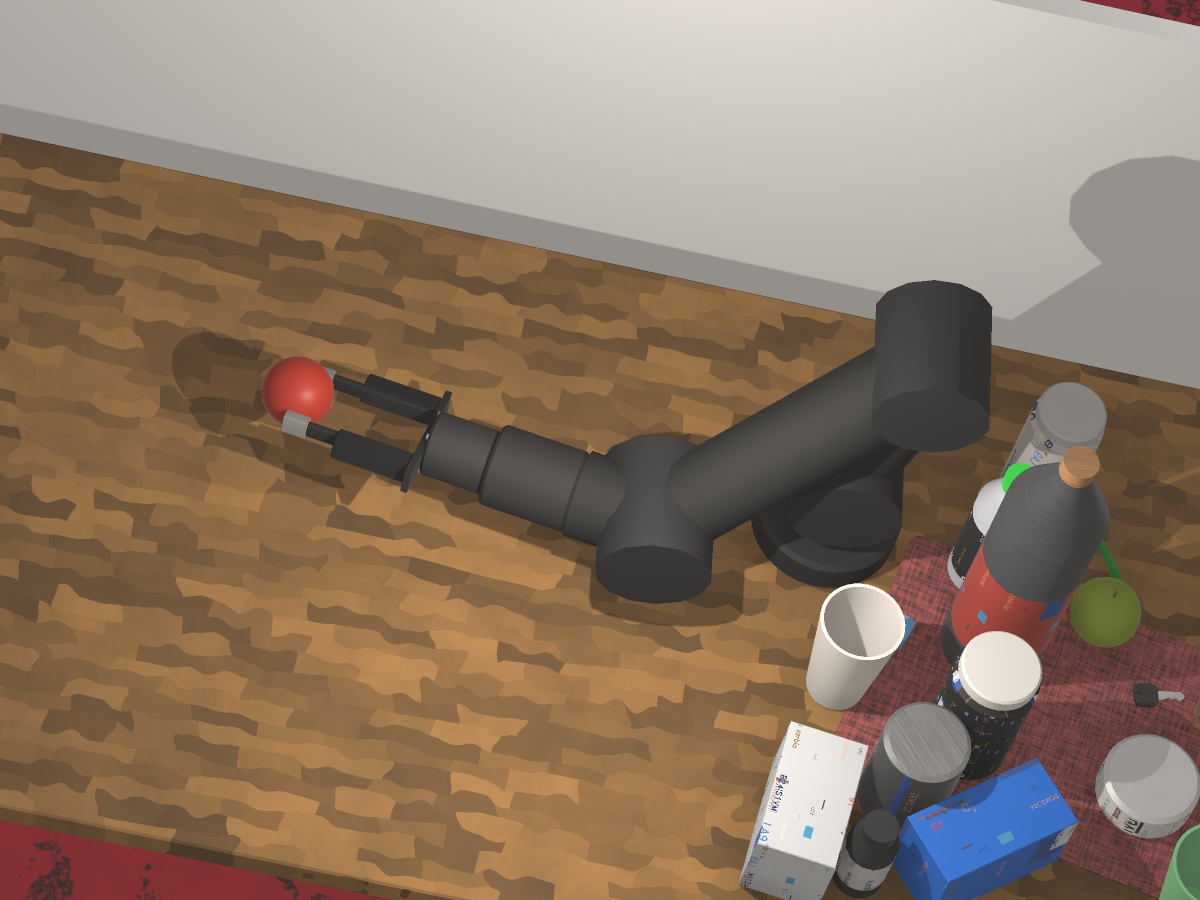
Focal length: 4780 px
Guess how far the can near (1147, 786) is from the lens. ~13.2 feet
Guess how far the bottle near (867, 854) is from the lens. ~12.8 feet
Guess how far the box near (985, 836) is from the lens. ~12.9 feet
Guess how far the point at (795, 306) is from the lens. ~13.9 feet
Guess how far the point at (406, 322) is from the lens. ~13.7 feet
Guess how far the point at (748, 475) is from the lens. ~12.9 feet
